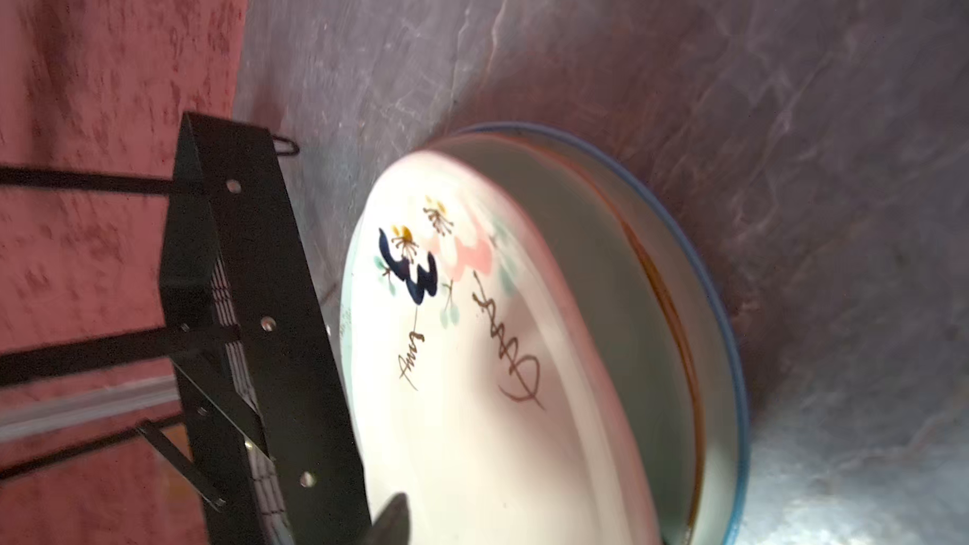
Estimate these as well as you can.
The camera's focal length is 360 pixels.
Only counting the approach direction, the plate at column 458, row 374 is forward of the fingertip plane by 4.4 cm.
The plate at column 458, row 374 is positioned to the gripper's left.
